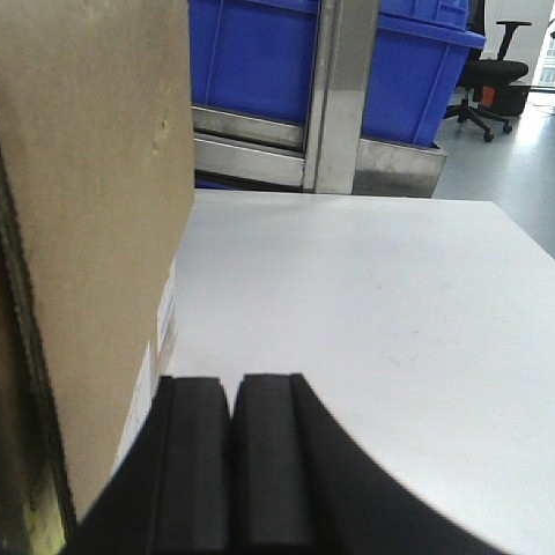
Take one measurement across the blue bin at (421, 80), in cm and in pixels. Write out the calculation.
True size ≈ 15.0 cm
Opposite edges: (409, 143), (432, 25)
Size in pixels = sqrt((432 - 409)^2 + (143 - 25)^2) = 120 px
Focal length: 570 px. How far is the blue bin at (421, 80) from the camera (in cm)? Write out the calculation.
Depth = focal length * true size / size in pixels = 570 * 15.0 / 120 = 71.2 cm
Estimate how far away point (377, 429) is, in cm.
36.8
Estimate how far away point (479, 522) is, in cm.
31.1
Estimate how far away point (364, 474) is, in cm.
7.5
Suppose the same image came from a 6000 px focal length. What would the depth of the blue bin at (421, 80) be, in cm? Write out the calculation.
Depth = focal length * true size / size in pixels = 6000 * 15.0 / 120 = 750.0 cm
